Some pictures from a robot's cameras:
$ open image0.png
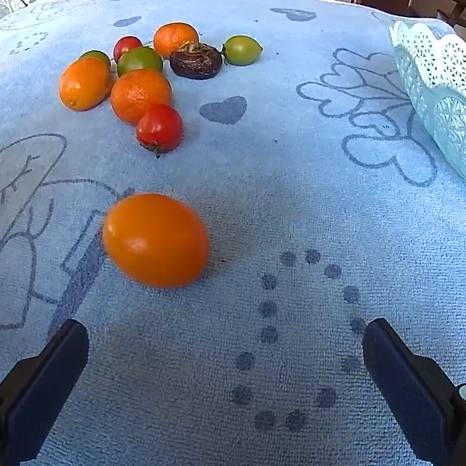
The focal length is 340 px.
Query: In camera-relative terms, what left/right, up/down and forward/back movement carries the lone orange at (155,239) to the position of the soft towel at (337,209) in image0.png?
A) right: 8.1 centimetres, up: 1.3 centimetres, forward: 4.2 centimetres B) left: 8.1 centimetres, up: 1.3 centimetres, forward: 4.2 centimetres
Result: A)
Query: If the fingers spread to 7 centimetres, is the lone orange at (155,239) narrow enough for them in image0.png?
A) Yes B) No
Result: A)
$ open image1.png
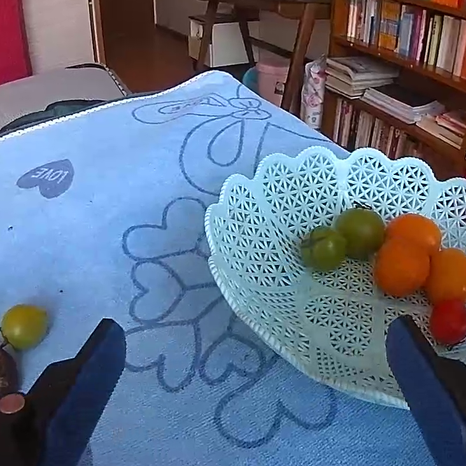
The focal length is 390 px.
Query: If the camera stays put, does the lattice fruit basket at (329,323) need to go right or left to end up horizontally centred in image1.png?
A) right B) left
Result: B)
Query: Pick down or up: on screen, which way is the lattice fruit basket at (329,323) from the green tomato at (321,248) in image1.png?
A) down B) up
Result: A)
